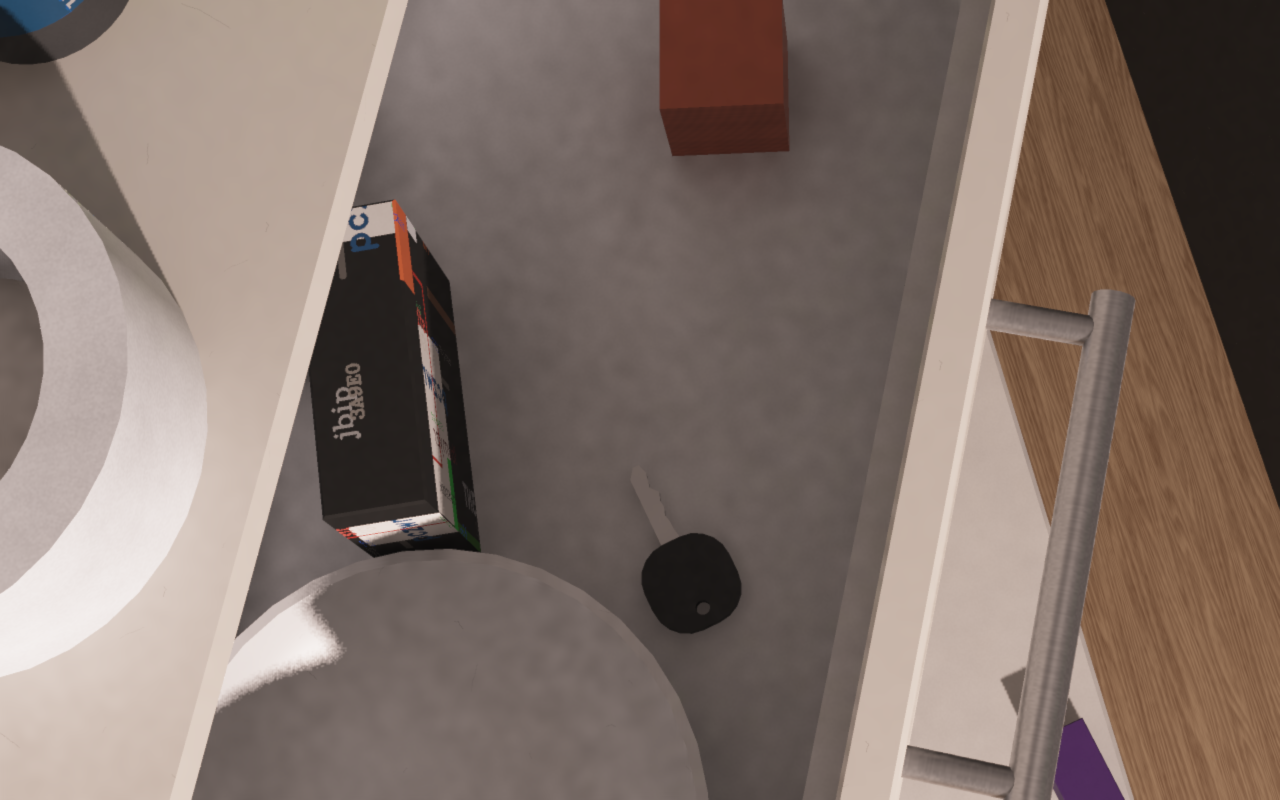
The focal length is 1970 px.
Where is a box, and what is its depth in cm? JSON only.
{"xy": [391, 395], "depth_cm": 50.7}
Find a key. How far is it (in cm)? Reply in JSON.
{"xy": [685, 570], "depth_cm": 55.2}
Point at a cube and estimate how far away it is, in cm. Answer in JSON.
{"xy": [723, 76], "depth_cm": 55.6}
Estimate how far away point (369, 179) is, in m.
0.599
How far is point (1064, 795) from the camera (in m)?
0.794
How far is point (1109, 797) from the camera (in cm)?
79.2
